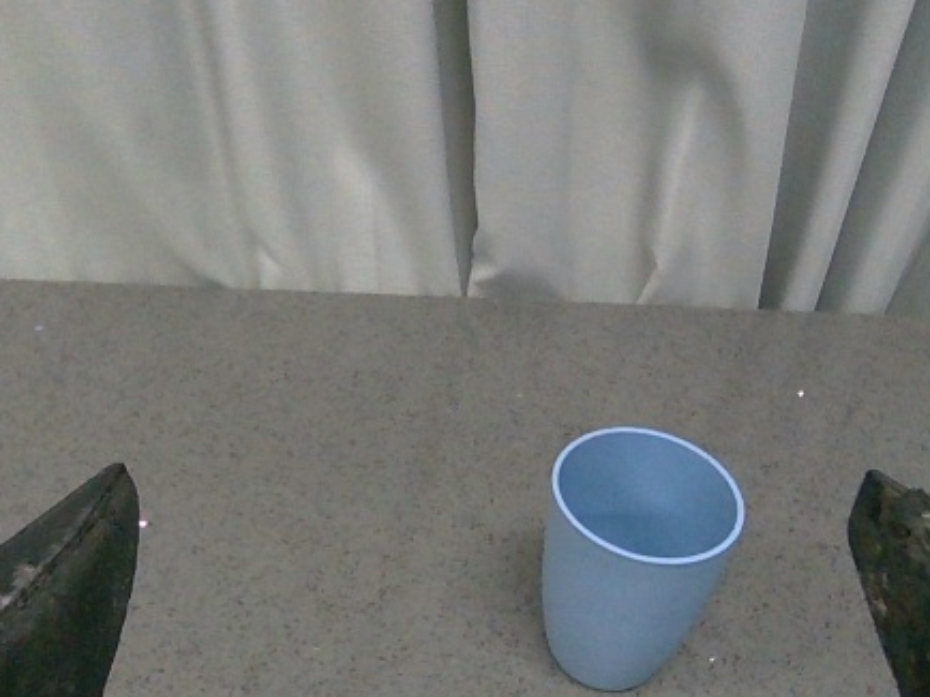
(1) Facing the lens head-on, would the cup be off to your right or left?
Options: left | right
Solution: left
(2) If I pad the canvas so the cup ends up centred, which side needs no padding, right or left?
Options: right | left
Solution: left
